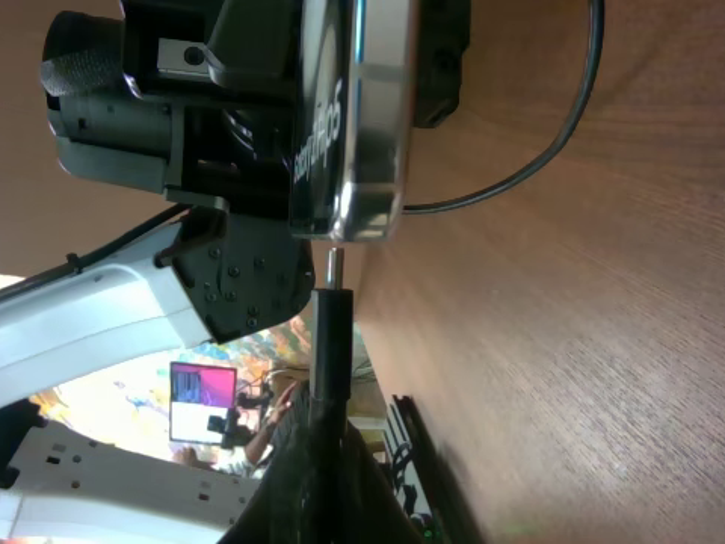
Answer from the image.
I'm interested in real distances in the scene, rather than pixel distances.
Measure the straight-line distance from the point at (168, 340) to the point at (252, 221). 8.5 cm
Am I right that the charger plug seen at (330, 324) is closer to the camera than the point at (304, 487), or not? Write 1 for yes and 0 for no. 0
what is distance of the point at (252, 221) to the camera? 22.6 cm
